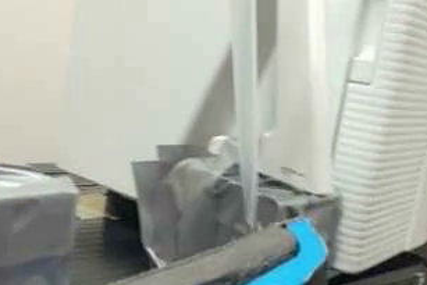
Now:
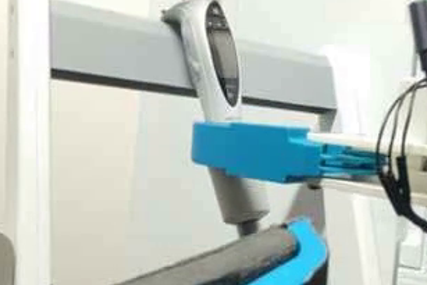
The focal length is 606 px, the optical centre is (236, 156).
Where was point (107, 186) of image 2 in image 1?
[52, 12]
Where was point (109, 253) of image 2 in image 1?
[54, 84]
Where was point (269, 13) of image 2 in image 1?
out of view
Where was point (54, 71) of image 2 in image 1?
out of view
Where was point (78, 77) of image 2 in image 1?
out of view
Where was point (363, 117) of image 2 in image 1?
out of view
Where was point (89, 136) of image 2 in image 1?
out of view
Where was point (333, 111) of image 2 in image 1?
out of view
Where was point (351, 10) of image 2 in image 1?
out of view
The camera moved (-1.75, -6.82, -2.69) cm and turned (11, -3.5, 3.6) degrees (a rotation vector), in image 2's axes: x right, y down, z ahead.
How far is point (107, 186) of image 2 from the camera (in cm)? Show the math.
In image 1: (52, 12)
Lens distortion: small
Corrected for the turn = (52, 12) rotated by (-11, 3.5, -3.6) degrees = (91, 142)
Parallax in y = 142 − 186 = -44 px
Pixels from centre = 142 − 156 = -14 px
Depth = (focal length × move down − pixels from centre × move ahead) / parallax = (606 × (-6.82) − (-14) × (-2.69)) / (-44) = (-4132.92 − 37.66) / (-44) = -4170.58 / (-44) = 94.8 cm
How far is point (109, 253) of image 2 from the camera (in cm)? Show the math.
In image 1: (54, 84)
Lens distortion: small
Corrected for the turn = (54, 84) rotated by (-11, 3.5, -3.6) degrees = (94, 211)
Parallax in y = 211 − 253 = -42 px
Pixels from centre = 211 − 156 = 55 px
Depth = (focal length × move down − pixels from centre × move ahead) / parallax = (606 × (-6.82) − 55 × (-2.69)) / (-42) = (-4132.92 − (-147.95)) / (-42) = -3984.97 / (-42) = 94.9 cm
